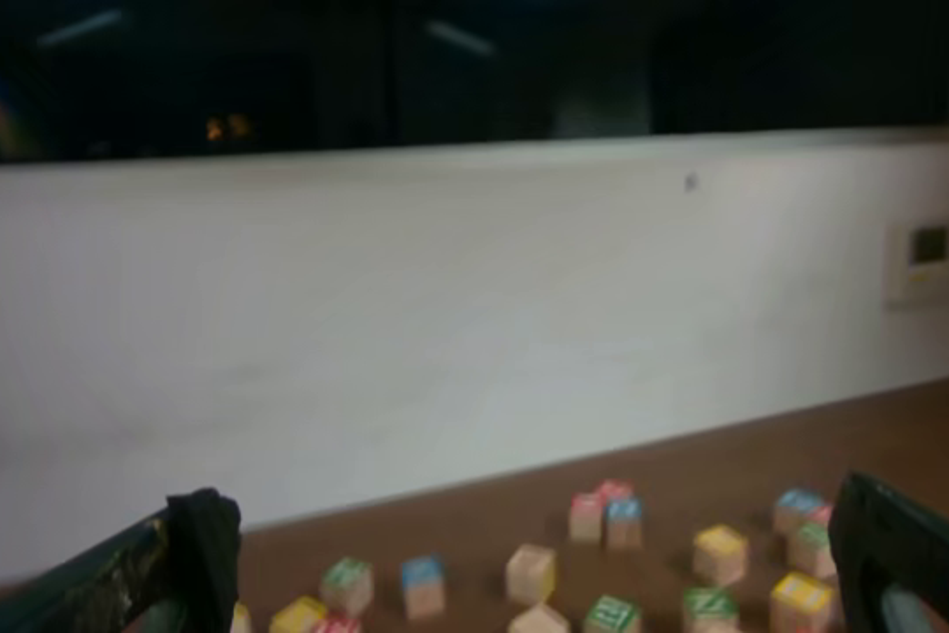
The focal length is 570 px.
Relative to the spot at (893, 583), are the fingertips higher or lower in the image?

higher

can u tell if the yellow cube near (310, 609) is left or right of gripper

left

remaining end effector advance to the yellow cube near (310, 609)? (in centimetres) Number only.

22.1

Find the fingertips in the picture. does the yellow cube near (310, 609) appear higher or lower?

lower

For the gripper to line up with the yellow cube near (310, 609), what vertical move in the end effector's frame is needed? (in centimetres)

down 32.0

